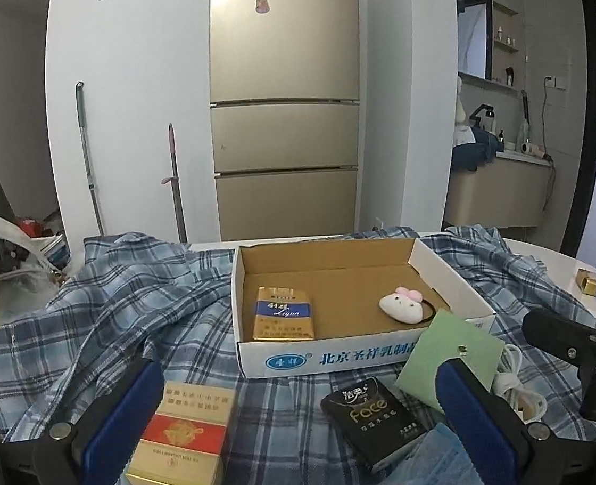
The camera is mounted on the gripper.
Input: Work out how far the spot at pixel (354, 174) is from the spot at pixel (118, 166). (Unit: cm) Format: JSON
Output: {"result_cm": 115.9}
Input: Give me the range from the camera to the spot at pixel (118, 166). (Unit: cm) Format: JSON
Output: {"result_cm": 145.6}
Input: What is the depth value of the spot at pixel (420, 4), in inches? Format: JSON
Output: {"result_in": 40.6}
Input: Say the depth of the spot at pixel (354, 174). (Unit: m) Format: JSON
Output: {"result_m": 1.197}
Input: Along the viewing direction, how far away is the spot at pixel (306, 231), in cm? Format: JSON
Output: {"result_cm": 125.3}
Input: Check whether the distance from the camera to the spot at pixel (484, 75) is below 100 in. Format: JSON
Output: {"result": true}
